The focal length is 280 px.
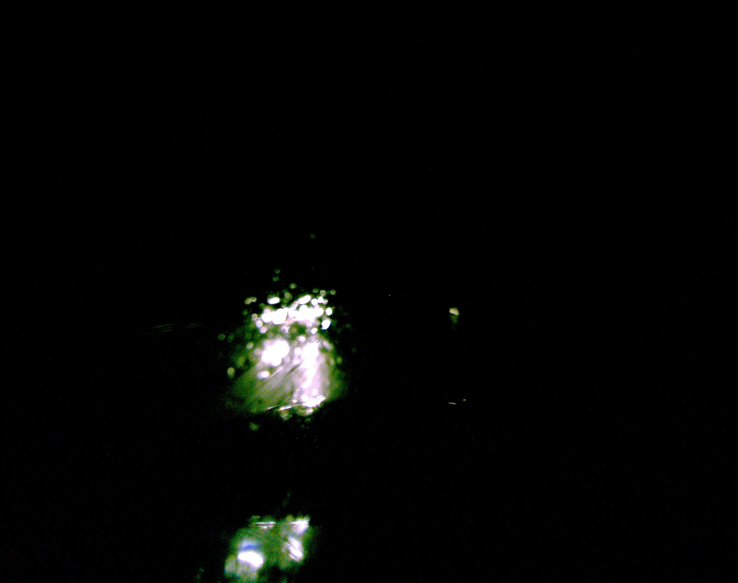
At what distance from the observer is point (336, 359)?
6.41 metres

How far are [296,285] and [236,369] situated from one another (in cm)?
716

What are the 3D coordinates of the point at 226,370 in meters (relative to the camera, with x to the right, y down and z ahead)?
(-2.97, 1.61, 5.55)

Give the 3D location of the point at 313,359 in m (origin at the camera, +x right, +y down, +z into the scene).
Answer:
(-1.43, 1.61, 6.50)

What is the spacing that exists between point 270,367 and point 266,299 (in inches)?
1939

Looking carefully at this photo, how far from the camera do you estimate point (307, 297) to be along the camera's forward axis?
12670 millimetres

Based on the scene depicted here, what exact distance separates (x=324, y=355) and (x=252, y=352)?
6.85 ft

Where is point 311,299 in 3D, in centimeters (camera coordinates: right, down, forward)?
(-289, 46, 1264)

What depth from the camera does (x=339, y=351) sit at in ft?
23.8

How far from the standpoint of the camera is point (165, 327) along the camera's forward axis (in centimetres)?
813

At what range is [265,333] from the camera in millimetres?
10894

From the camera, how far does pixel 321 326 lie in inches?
500

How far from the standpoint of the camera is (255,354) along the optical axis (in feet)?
23.0

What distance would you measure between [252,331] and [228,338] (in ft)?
5.08

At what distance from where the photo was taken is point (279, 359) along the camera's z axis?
653 centimetres

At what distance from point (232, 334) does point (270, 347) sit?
335 centimetres

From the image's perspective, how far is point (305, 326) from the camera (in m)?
12.5
